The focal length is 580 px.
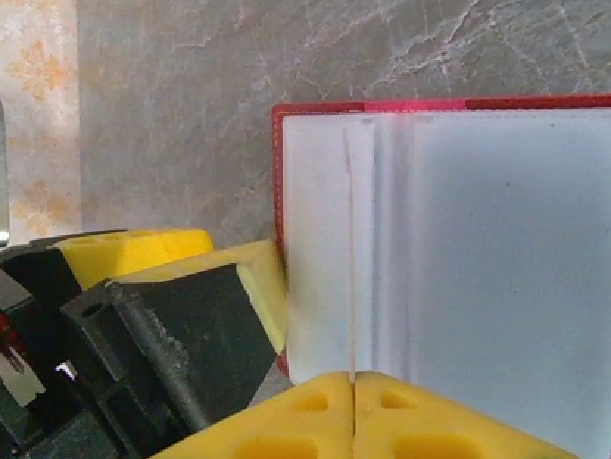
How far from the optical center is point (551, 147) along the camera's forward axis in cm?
10.7

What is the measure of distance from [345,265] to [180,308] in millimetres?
50

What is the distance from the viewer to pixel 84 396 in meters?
0.168

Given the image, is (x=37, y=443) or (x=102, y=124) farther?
(x=102, y=124)

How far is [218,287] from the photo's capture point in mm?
181

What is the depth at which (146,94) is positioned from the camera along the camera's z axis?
380mm

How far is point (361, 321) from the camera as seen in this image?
0.170 meters

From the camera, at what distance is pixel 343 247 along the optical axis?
6.84 inches

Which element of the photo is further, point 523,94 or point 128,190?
point 128,190

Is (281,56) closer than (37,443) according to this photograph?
No

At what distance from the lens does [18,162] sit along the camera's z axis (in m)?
0.605

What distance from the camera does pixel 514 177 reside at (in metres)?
0.116

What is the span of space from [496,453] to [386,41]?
125 mm

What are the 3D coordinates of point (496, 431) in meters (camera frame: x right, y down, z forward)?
(0.024, 0.025, 0.071)

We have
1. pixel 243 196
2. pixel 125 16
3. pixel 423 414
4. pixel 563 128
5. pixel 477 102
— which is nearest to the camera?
pixel 423 414

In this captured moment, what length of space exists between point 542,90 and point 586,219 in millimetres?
32

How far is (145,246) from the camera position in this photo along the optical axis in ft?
0.814

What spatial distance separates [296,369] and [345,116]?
96mm

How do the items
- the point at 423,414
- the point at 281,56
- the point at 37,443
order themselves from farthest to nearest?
1. the point at 281,56
2. the point at 37,443
3. the point at 423,414

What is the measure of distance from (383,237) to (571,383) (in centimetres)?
6.2

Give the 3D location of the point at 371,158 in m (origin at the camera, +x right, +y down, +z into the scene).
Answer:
(0.018, -0.020, 0.157)

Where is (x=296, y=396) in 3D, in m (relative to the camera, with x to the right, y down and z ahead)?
(-0.001, 0.024, 0.084)

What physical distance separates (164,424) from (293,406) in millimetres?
111
